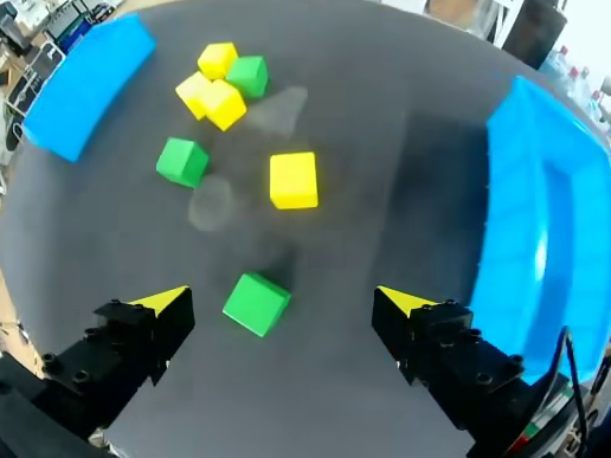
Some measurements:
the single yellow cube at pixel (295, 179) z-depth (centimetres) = 15.8
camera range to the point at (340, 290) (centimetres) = 17.0
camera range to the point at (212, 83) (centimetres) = 18.6
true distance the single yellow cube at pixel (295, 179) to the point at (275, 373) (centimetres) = 13.9
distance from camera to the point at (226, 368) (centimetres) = 16.3
